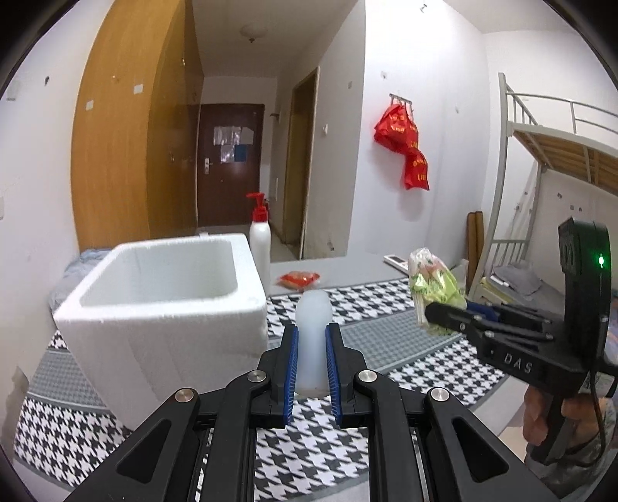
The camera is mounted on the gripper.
(1) How far away does the spot at (395, 179) sit from the point where this was shot?
Solution: 1.49 m
(2) What's the distance to the spot at (384, 411) from the camera position?
Solution: 0.06 m
(3) Estimate the distance from the camera to the spot at (308, 129).
Solution: 2.21 m
(4) What is the depth value of the spot at (121, 373)?
Solution: 0.14 m
(5) How far does the camera sit from the spot at (503, 207)?
Solution: 1.70 m
(6) How far are the spot at (378, 104) and the spot at (503, 207) from each other?
Solution: 1.59 m
(7) Given the spot at (447, 167) and the spot at (378, 104), return the one closer to the camera.
Solution: the spot at (378, 104)
